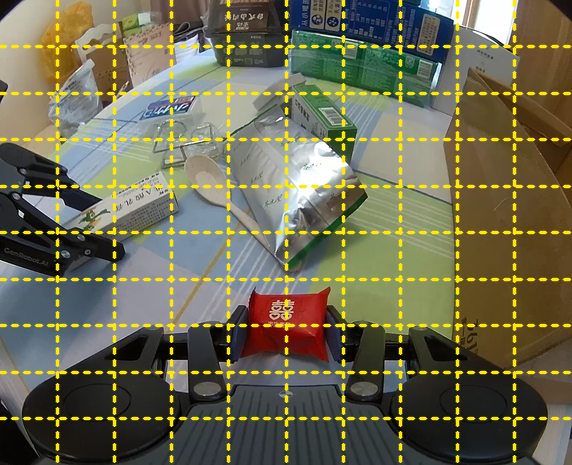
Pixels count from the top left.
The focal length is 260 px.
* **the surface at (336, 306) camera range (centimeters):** 19.7
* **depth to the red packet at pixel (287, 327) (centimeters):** 12.2
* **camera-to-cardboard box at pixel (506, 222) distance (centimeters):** 13.1
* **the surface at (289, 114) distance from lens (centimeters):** 33.8
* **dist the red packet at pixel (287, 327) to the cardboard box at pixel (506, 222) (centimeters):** 15.8
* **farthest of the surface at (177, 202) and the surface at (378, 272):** surface at (177, 202)
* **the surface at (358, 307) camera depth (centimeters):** 19.7
